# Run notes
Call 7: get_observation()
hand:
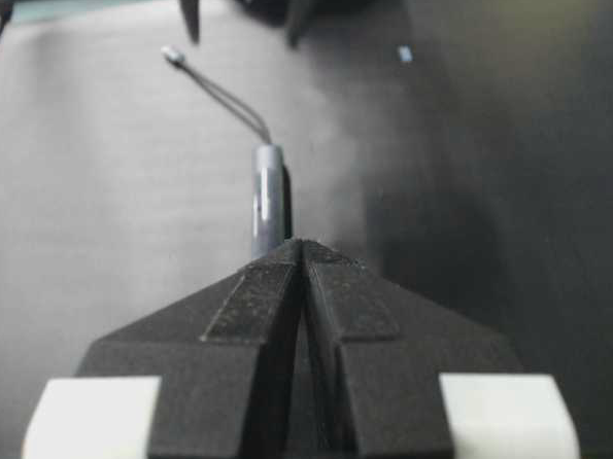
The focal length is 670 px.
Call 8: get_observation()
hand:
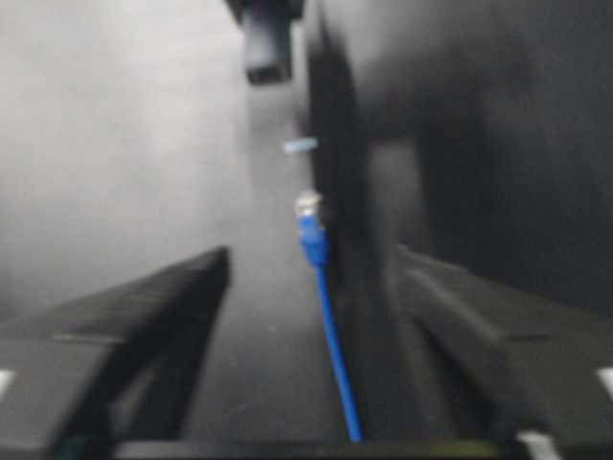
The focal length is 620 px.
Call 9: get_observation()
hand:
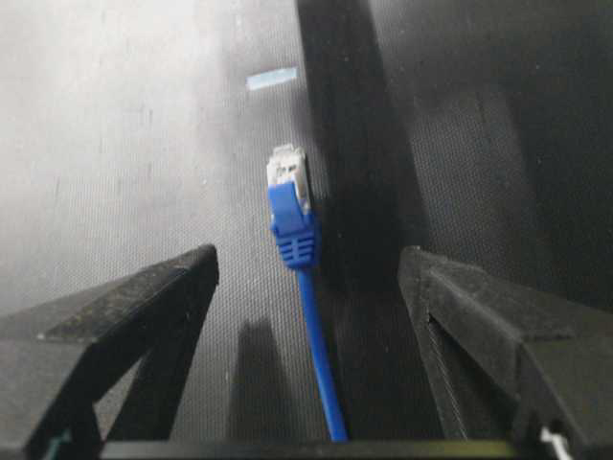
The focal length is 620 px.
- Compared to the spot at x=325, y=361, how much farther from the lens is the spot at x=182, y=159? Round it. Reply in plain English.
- by 4 cm
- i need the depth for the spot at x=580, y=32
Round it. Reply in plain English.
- About 19 cm.
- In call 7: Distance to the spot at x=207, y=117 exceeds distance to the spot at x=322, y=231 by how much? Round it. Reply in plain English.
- 9 cm.
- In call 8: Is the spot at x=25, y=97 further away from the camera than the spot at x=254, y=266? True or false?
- true
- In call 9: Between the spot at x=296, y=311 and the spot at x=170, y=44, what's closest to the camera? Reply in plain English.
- I'd say the spot at x=296, y=311.
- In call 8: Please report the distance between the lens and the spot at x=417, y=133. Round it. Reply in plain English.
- I'd say 33 cm.
